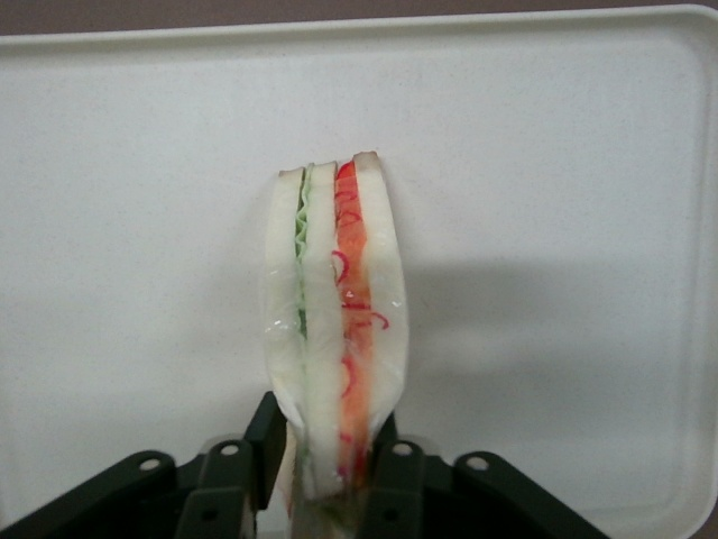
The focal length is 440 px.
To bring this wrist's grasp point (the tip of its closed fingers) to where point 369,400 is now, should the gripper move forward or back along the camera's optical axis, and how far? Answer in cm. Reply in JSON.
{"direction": "back", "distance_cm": 3.2}

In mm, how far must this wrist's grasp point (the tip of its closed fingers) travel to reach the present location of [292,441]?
24

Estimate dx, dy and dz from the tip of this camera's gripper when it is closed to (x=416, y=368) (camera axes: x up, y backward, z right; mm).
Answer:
(6, -53, 39)

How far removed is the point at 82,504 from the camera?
9.5 cm

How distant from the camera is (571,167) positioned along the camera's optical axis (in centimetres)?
20.4

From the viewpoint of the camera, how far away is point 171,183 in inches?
7.83

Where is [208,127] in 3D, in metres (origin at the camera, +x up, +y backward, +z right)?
(0.067, -0.195, -0.069)

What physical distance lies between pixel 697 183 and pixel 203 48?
23.7cm

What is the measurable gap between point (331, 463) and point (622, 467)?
18.6 centimetres

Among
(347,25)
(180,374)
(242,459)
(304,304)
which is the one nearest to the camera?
(242,459)

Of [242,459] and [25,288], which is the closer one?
[242,459]

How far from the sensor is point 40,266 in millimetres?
203

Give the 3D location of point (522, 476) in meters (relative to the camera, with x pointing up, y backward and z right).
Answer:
(-0.048, -0.104, 0.039)

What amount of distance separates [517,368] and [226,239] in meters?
0.156

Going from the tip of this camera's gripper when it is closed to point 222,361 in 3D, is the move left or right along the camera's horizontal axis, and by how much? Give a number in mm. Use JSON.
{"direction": "left", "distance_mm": 56}

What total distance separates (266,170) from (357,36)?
0.234 ft

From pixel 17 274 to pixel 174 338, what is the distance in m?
0.078

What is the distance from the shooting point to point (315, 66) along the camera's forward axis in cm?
19.3

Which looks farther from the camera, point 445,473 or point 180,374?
point 180,374

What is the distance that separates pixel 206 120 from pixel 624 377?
239mm

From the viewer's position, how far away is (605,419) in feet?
0.737

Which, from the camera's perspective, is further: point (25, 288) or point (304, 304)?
point (25, 288)

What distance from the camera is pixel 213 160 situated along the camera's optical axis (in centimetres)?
19.8

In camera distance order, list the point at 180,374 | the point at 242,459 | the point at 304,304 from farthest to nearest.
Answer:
the point at 180,374 > the point at 304,304 > the point at 242,459

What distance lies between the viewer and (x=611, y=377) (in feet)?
0.725

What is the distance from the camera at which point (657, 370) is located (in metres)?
0.221

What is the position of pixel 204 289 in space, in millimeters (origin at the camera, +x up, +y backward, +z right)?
(-7, -207, -75)
